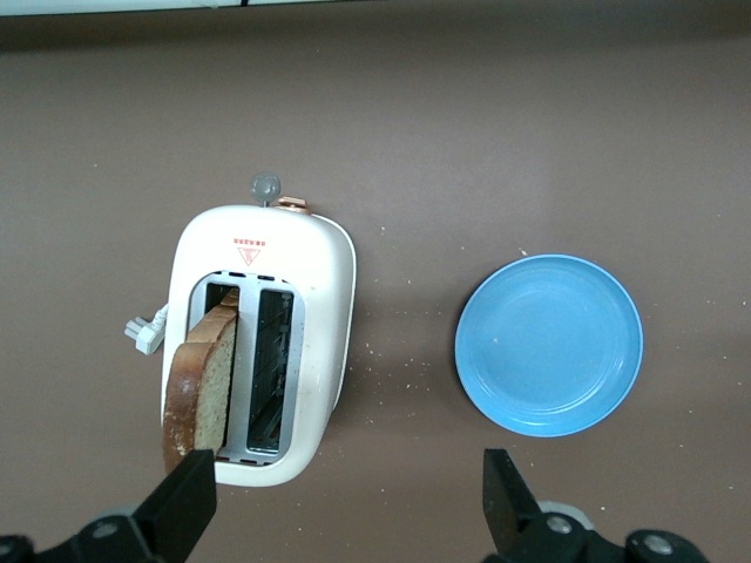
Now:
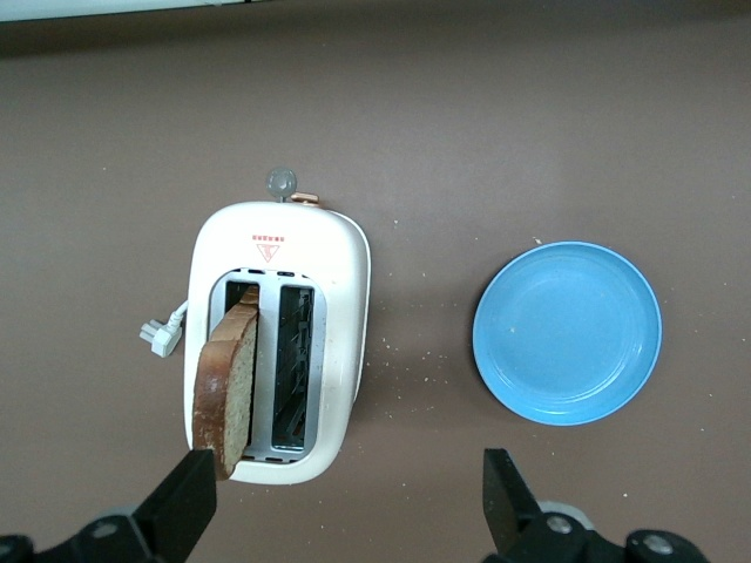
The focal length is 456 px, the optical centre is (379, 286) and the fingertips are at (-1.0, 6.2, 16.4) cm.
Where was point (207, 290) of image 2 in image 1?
[187, 291]
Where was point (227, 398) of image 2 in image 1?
[199, 399]
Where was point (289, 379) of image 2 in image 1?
[269, 381]
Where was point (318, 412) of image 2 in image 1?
[293, 415]
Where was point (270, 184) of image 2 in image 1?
[254, 189]
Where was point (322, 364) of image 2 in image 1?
[298, 368]
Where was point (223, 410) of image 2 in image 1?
[195, 412]
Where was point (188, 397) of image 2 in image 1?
[162, 397]
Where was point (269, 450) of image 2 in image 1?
[244, 452]
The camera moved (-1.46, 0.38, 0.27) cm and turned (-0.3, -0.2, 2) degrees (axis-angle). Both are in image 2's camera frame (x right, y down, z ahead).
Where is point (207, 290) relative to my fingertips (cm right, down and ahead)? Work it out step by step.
In image 1: (187, 291)
Lens distortion: small
Without the rotation = (187, 291) rotated by (0.3, 0.2, -2) degrees = (189, 295)
Shift in x = 189 − 207 = -18 px
Pixels from centre = 189 − 379 = -190 px
Depth = (focal length × move right − pixels from centre × move ahead) / shift = (456 × (-1.46) − (-190) × 0.27) / (-18) = (-665.76 − (-51.3)) / (-18) = -614.46 / (-18) = 34.1 cm
Right of the camera = (x − centre x) × depth / focal length = (207 − 379) × 34.1 / 456 = -12.9 cm
Down from the camera = (y − centre y) × depth / focal length = (290 − 286) × 34.1 / 456 = 0.3 cm
Offset = (right, down, depth) − fingertips = (-12.9, 0.3, 34.1) − (-1.0, 6.2, 16.4) = (-11.9, -5.9, 17.7) cm
Between the fingers? no
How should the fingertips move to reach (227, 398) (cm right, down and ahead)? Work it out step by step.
In image 1: (199, 399)
Lens distortion: small
Without the rotation = (199, 399) rotated by (0.3, 0.2, -2) degrees = (205, 402)
Shift in x = 205 − 227 = -22 px
Pixels from centre = 205 − 379 = -174 px
Depth = (focal length × move right − pixels from centre × move ahead) / shift = (456 × (-1.46) − (-174) × 0.27) / (-22) = (-665.76 − (-46.98)) / (-22) = -618.78 / (-22) = 28.1 cm
Right of the camera = (x − centre x) × depth / focal length = (227 − 379) × 28.1 / 456 = -9.4 cm
Down from the camera = (y − centre y) × depth / focal length = (398 − 286) × 28.1 / 456 = 6.9 cm
Offset = (right, down, depth) − fingertips = (-9.4, 6.9, 28.1) − (-1.0, 6.2, 16.4) = (-8.4, 0.7, 11.7) cm
Between the fingers? no
